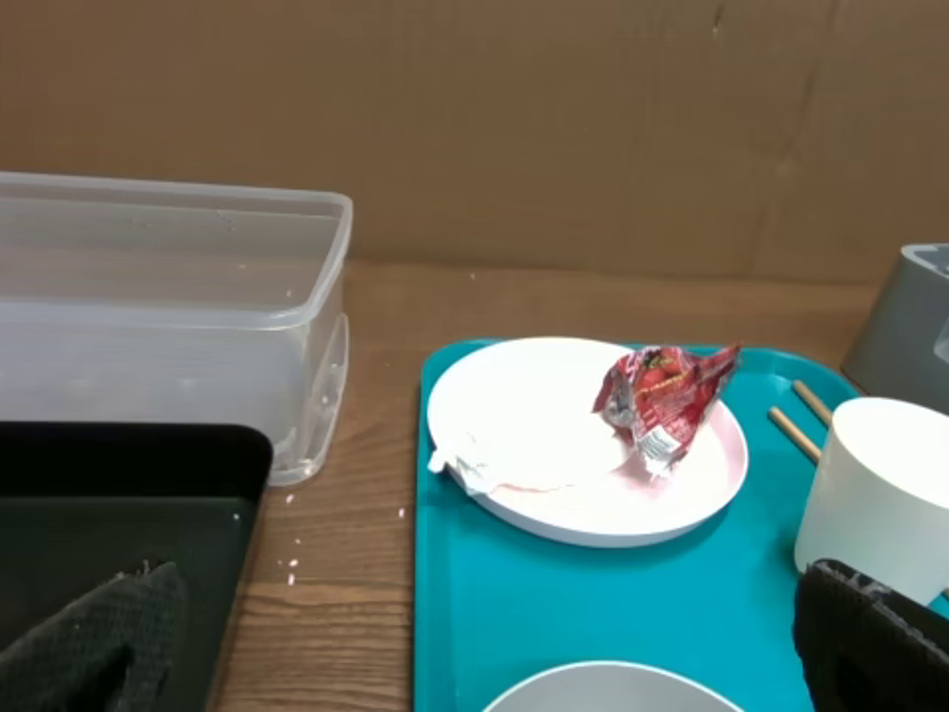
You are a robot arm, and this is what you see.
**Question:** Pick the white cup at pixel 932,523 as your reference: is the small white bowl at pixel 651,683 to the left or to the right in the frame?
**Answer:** left

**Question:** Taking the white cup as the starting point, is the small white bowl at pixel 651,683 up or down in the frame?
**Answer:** down

